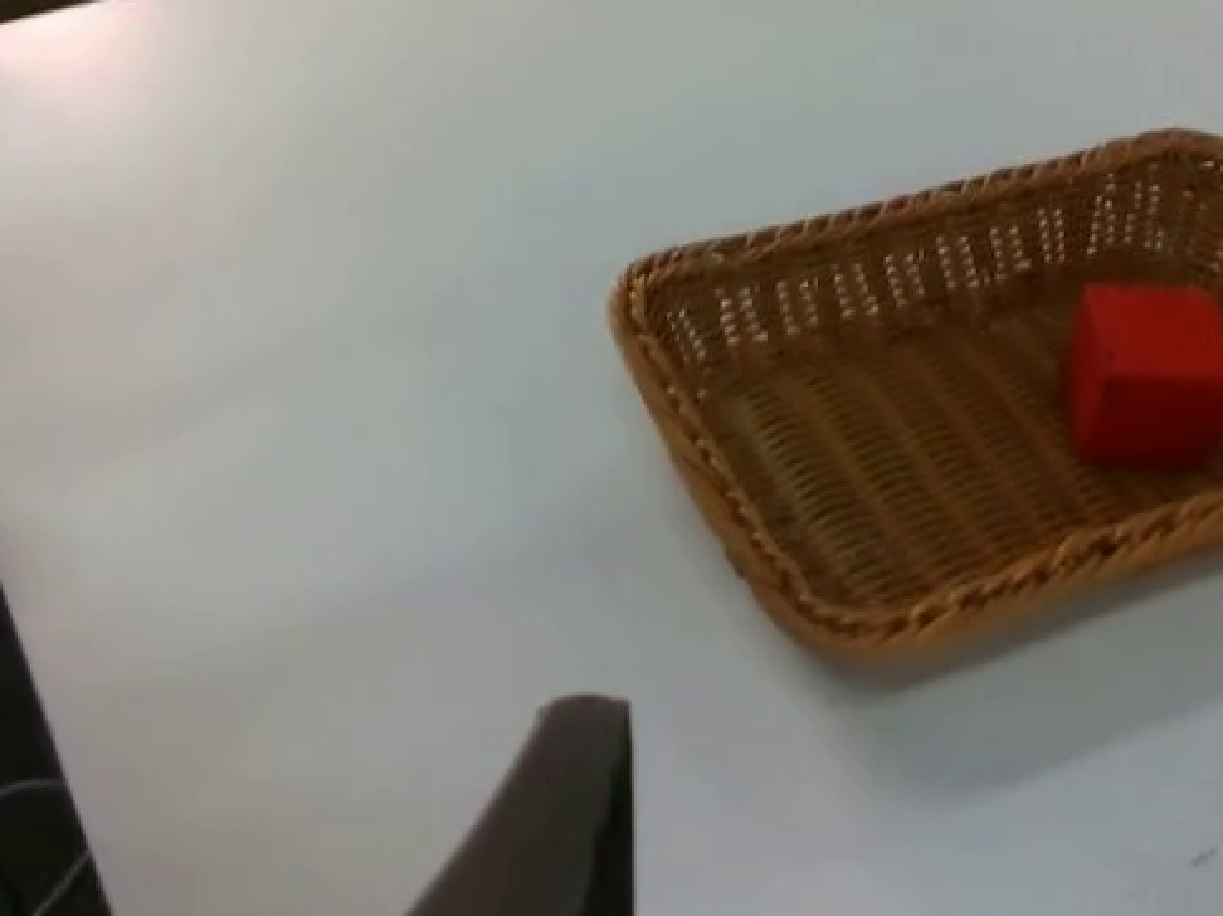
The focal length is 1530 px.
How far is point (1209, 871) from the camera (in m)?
0.491
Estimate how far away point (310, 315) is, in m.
0.653
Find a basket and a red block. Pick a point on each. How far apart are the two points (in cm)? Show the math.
Basket: pixel (851, 368), depth ≈ 62.9 cm
Red block: pixel (1153, 368), depth ≈ 55.9 cm
Offset across the image ≈ 10.1 cm
Depth offset = 62.9 − 55.9 = 7.0 cm
Distance = √(offset across the image² + depth offset²) = √(10.1² + 7.0²) = 12.3 cm
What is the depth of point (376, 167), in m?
0.726
